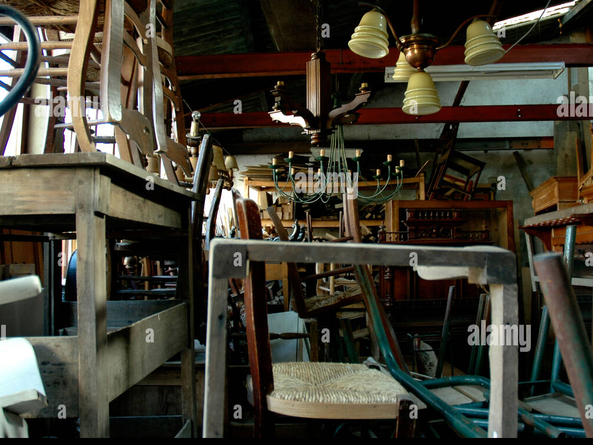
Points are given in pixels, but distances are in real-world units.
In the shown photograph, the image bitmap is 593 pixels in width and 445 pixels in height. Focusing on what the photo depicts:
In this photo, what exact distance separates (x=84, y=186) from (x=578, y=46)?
5536mm

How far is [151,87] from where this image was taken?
211cm

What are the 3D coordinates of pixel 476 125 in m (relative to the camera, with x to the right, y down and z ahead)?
(4.18, -2.25, 9.49)

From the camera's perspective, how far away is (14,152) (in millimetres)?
4002

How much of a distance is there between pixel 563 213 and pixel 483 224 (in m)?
3.98

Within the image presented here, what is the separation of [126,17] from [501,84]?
9.97m

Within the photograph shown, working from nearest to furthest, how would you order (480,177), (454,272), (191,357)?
(454,272) < (191,357) < (480,177)

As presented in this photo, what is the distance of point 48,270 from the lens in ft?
8.21

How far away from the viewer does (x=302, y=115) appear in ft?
11.5

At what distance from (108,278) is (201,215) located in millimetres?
1068

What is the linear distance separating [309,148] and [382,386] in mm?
8734

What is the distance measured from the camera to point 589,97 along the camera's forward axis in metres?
8.03

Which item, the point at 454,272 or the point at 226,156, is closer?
the point at 454,272

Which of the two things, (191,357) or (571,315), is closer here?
(571,315)

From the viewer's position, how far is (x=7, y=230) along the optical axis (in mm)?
3479

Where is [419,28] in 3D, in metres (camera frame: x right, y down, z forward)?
(0.90, -1.42, 3.00)

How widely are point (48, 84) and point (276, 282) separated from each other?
20.9ft

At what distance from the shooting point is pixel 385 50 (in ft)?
10.9

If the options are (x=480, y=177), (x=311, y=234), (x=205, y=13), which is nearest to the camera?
(x=311, y=234)

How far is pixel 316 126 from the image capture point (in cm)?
363

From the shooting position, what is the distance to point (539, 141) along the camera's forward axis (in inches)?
364

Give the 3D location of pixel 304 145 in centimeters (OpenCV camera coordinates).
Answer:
(21, -178, 977)
